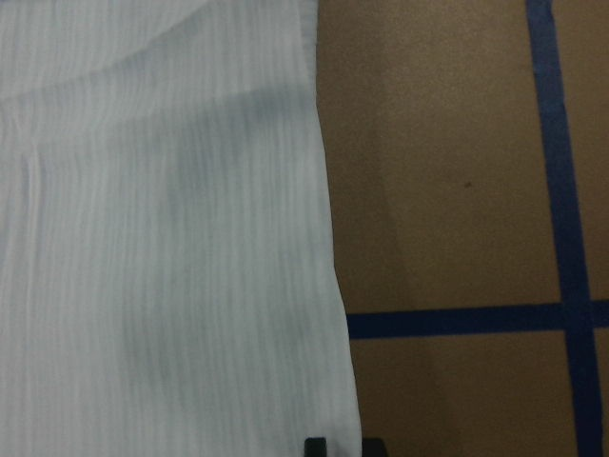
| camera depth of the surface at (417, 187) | 0.174 metres |
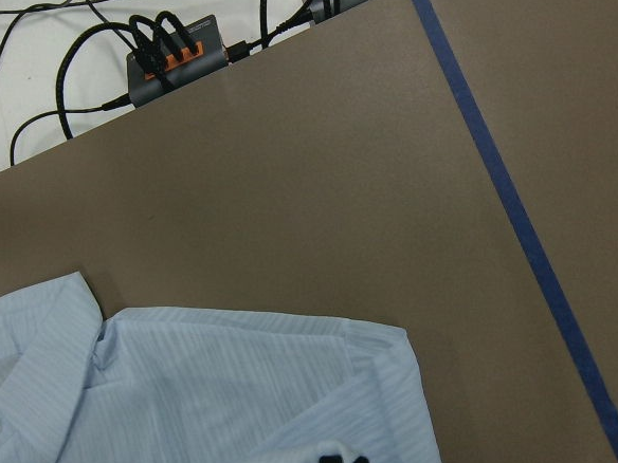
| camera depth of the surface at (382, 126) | 0.306 metres |
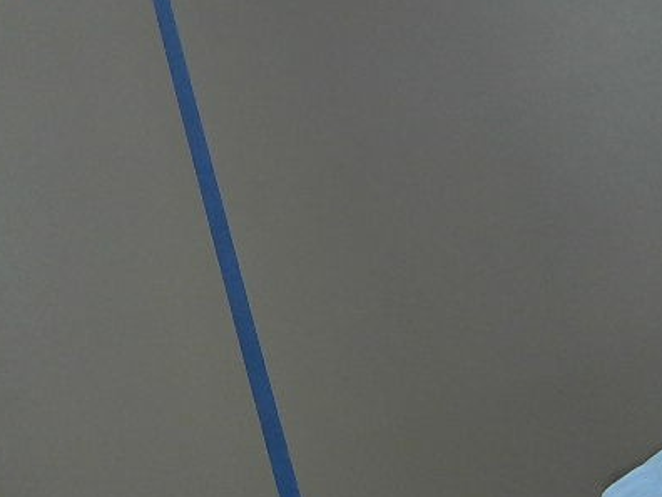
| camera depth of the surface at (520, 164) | 0.424 metres |
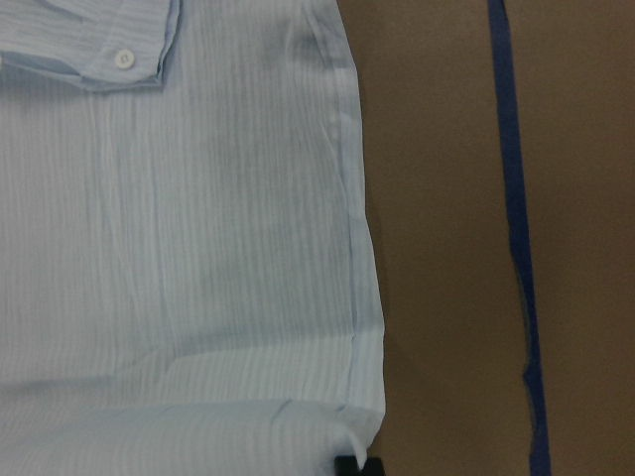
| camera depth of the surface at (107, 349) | 0.283 metres |
